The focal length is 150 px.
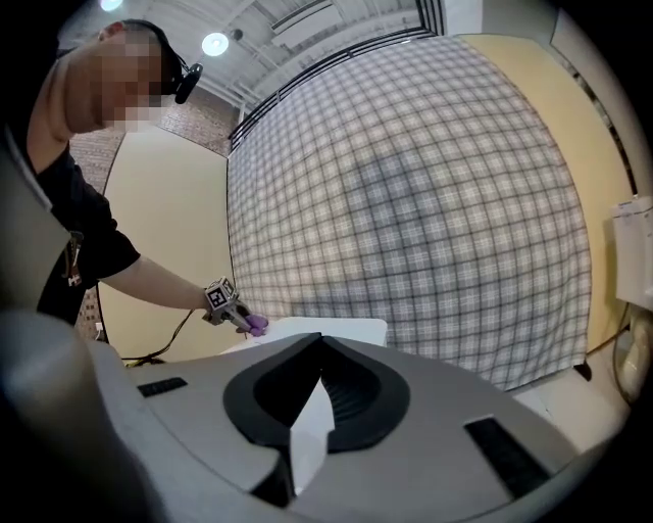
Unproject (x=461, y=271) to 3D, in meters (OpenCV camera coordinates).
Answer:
(0.421, 0.039, 0.390)

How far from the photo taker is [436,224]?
1.390ft

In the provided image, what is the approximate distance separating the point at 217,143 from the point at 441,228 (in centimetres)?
390.0

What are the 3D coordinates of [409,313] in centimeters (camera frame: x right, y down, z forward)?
(28.0, 18.4, 46.9)

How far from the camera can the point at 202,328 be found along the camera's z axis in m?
0.80

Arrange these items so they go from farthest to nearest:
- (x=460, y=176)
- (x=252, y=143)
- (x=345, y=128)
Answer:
1. (x=252, y=143)
2. (x=345, y=128)
3. (x=460, y=176)

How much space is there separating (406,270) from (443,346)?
0.997 ft

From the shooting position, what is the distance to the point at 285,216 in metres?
0.72

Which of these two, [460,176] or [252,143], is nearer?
[460,176]

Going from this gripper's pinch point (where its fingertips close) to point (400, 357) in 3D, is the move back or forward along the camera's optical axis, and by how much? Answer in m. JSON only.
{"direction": "back", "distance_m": 0.037}

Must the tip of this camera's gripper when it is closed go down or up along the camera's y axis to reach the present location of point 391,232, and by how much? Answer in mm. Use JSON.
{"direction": "up", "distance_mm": 142}

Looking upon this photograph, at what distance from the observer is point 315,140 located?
2.018ft

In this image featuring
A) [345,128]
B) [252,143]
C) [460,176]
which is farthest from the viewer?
[252,143]

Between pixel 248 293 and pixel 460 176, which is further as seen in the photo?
pixel 248 293

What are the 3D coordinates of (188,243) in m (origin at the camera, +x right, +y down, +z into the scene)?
(-0.916, -0.100, 0.813)

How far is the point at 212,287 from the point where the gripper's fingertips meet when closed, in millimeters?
453

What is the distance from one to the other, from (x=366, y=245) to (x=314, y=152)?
1.597 ft

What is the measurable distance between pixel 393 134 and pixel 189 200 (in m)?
1.27

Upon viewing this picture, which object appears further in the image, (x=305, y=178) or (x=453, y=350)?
(x=305, y=178)

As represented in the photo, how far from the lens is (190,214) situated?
83.4 cm

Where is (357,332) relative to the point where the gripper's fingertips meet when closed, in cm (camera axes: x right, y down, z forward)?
(8.5, 13.5, 25.9)

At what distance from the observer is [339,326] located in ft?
1.39

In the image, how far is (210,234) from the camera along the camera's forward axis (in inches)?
37.76

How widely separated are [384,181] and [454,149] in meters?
0.28

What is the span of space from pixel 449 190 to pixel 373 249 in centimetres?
32.4

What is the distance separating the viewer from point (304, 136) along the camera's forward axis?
0.65 m

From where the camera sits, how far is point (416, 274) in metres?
0.46
